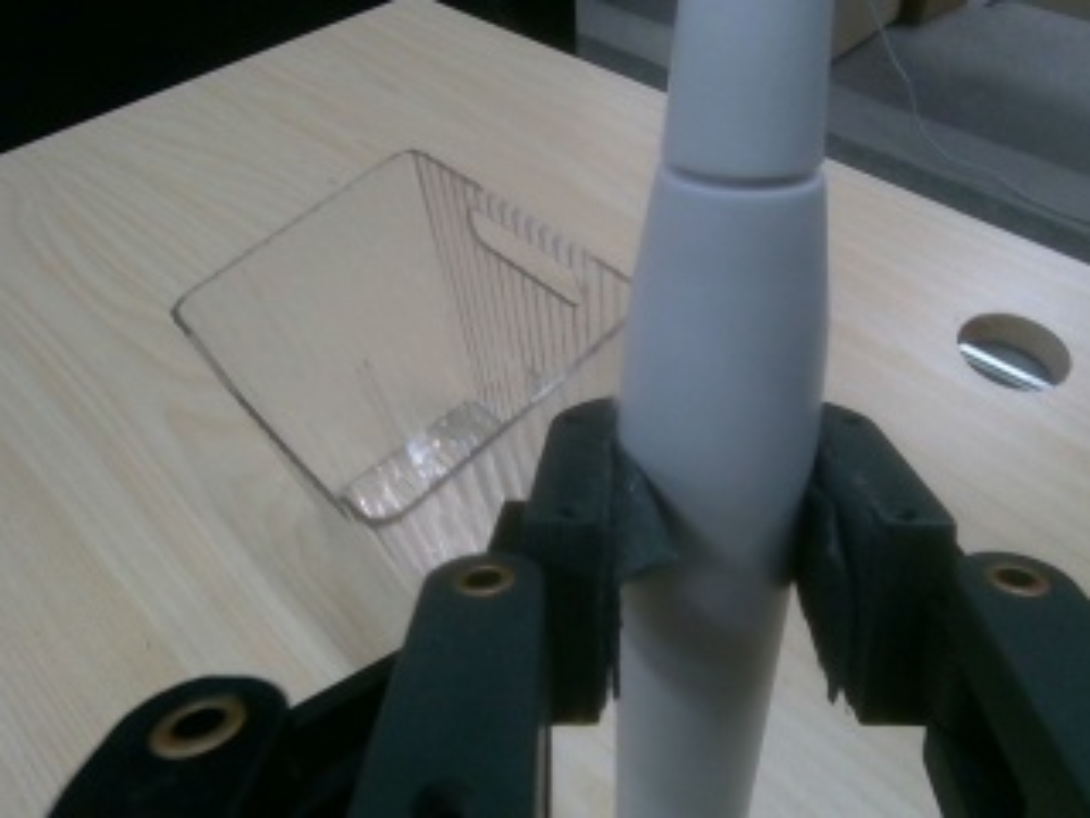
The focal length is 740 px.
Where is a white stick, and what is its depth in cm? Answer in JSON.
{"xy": [730, 298], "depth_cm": 7.7}
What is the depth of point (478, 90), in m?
0.497
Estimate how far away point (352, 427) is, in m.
0.279
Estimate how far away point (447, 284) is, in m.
0.270
